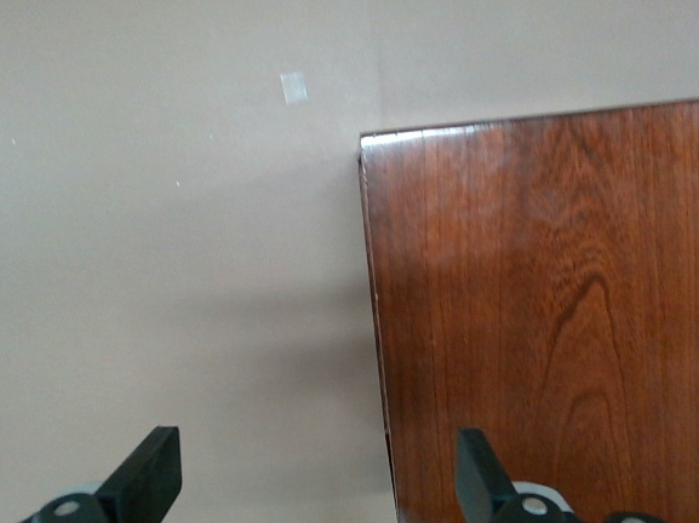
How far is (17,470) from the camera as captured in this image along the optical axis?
0.578 metres

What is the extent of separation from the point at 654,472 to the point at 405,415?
203 millimetres

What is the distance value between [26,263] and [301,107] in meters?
0.364

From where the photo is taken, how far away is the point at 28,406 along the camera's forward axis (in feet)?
1.854

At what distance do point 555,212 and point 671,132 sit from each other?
94mm

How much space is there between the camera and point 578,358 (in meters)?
0.344

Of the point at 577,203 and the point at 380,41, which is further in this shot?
the point at 380,41

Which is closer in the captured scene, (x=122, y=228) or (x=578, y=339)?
(x=578, y=339)

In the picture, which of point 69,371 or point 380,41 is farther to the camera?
point 69,371

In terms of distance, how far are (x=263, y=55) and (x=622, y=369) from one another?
0.451m

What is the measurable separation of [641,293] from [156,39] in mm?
518

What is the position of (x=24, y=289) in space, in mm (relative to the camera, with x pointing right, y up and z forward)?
(-379, -33, 542)

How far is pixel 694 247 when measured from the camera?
0.331 metres

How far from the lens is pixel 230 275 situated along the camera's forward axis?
543mm

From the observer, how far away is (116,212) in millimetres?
529

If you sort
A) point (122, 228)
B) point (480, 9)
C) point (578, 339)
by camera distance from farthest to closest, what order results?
point (122, 228) > point (480, 9) > point (578, 339)

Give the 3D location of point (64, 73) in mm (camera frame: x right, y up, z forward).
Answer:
(-307, 203, 505)

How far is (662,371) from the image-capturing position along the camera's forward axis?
0.346 m

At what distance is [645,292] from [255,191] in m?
0.386

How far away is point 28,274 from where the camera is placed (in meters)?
0.539

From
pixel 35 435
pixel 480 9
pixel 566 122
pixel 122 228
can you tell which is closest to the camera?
pixel 566 122

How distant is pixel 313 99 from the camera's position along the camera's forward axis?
0.513m

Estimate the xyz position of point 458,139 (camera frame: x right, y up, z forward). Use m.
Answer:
(0.073, 0.082, 0.318)
